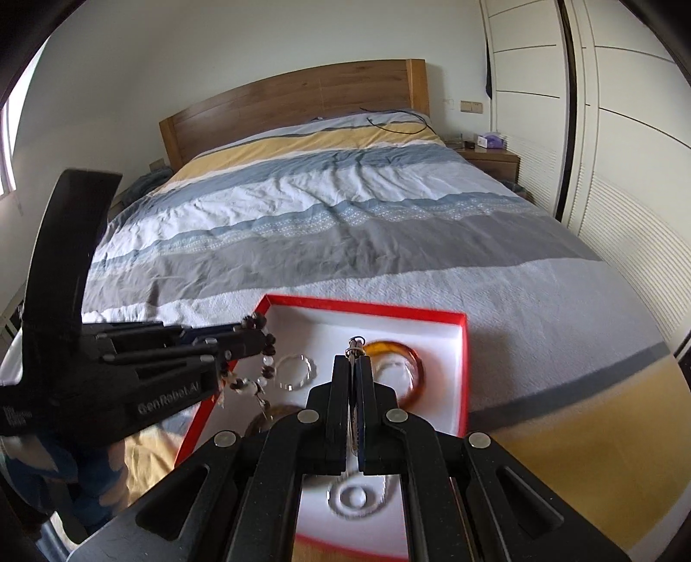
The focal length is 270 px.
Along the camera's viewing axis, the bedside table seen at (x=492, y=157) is 123 cm out.
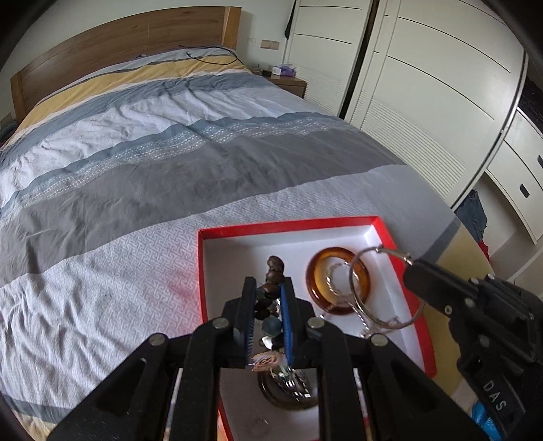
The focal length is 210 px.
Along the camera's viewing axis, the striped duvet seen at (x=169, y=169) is 28 cm out.
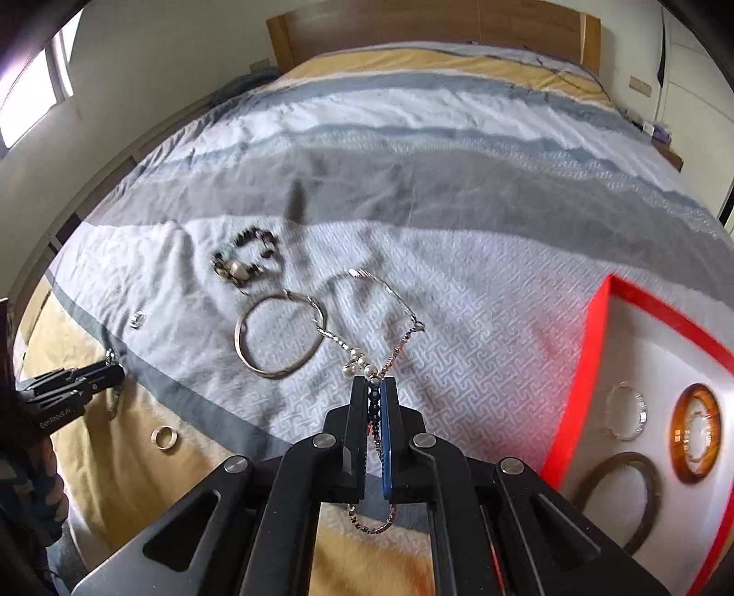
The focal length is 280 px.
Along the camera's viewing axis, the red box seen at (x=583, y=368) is 12 cm out.
